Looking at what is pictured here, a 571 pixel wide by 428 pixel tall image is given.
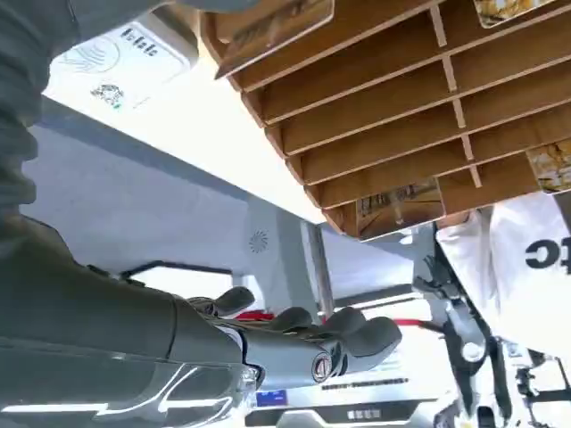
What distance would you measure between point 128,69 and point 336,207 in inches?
6.43

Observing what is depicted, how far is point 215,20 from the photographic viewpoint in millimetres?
189

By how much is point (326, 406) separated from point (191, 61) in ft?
28.510

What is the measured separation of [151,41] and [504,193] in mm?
237

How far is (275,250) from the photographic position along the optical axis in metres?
1.546

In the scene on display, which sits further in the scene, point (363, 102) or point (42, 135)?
point (42, 135)

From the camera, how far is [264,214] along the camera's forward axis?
161.7cm

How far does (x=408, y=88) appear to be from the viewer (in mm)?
209

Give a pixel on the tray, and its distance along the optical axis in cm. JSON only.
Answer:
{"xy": [383, 107], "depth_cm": 21.3}

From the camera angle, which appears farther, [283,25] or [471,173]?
[471,173]

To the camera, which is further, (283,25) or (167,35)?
(167,35)

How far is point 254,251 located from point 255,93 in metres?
1.409

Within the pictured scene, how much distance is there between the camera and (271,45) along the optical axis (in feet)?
0.498

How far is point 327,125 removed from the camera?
0.745 feet

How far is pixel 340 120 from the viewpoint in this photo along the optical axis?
0.734ft

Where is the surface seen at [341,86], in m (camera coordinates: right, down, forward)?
(0.029, -0.067, 0.203)

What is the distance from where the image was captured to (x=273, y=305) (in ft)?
4.939

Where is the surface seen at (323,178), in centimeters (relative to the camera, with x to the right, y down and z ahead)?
(2.4, -2.3, 24.8)
